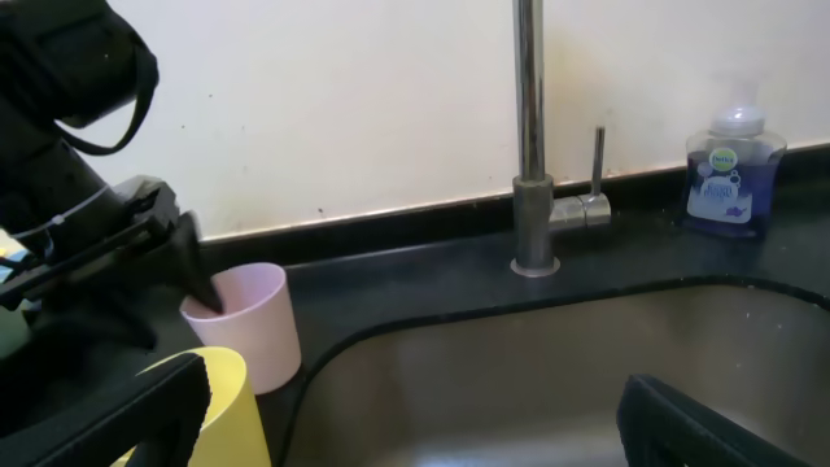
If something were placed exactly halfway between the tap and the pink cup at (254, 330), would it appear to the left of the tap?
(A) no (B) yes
(B)
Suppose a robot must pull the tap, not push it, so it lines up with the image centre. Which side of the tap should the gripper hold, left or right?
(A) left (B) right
(A)
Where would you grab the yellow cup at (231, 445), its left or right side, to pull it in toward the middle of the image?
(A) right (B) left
(A)
